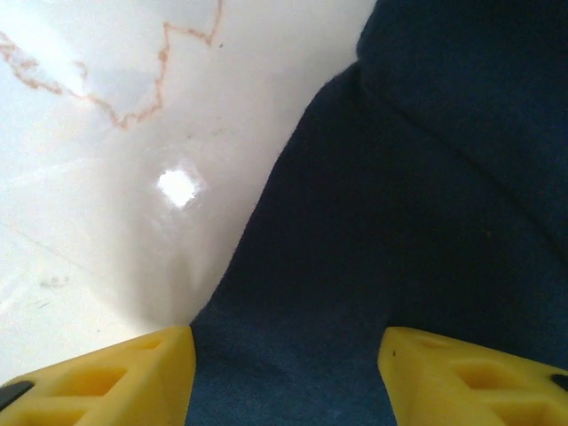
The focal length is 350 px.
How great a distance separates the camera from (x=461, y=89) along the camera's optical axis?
0.072 metres

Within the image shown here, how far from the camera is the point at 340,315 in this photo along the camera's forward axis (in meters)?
0.091

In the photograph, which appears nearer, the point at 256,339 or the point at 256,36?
the point at 256,36

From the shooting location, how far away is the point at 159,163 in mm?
86

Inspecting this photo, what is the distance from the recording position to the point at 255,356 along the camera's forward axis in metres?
0.096

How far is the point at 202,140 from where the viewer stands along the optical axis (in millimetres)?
83

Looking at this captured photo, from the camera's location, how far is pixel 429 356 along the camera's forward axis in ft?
0.234

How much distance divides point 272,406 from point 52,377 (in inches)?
2.38

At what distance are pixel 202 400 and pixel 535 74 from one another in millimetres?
118

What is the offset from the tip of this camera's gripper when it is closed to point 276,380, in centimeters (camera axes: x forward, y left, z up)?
(0.5, 0.4, -1.3)

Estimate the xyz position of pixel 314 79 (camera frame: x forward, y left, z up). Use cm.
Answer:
(7.6, -0.7, 2.9)

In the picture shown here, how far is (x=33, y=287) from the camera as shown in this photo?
3.99 inches

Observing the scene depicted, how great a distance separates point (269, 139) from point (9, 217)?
76 millimetres

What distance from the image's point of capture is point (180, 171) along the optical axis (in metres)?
0.086

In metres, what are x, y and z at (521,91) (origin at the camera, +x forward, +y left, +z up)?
(0.071, -0.049, 0.025)

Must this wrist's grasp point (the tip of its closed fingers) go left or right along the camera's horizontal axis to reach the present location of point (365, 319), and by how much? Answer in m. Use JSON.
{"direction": "right", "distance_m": 0.019}

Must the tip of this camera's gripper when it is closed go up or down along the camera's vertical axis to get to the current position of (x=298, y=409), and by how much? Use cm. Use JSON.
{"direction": "down", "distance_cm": 2.3}

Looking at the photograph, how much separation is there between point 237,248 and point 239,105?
0.035 metres

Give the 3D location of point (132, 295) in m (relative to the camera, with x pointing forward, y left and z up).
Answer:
(0.098, 0.043, -0.024)

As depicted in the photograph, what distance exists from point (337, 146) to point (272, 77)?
21 millimetres

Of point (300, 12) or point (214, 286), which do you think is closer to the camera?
point (300, 12)

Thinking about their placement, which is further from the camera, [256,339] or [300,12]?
[256,339]

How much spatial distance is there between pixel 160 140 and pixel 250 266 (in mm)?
38

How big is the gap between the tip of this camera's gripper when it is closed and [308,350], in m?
0.006

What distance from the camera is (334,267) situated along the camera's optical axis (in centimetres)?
8.7
